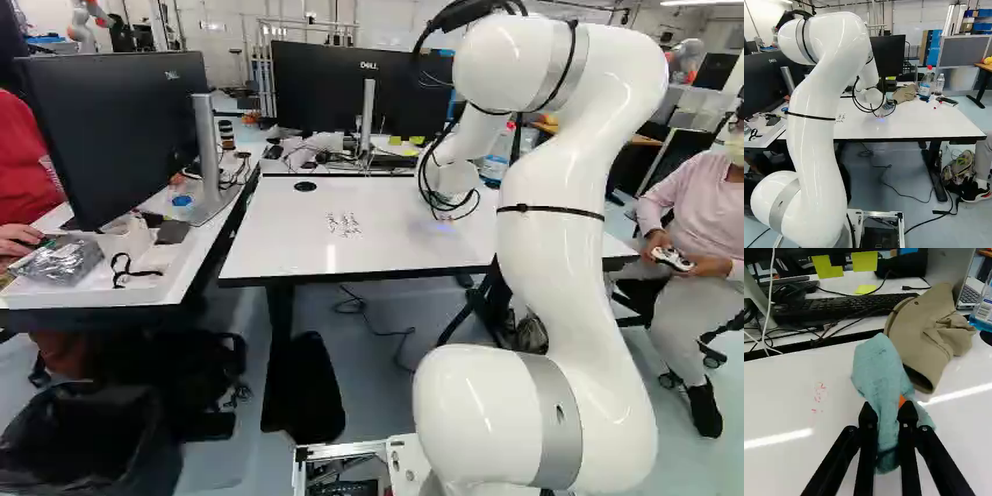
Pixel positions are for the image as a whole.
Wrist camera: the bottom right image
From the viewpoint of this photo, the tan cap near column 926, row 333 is 10.4 in away.
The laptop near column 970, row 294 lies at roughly 15.2 in from the camera.
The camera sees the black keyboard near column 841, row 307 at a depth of 14.3 in.
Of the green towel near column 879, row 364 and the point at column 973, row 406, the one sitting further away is the point at column 973, row 406.
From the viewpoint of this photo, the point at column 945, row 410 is 7.2 in away.
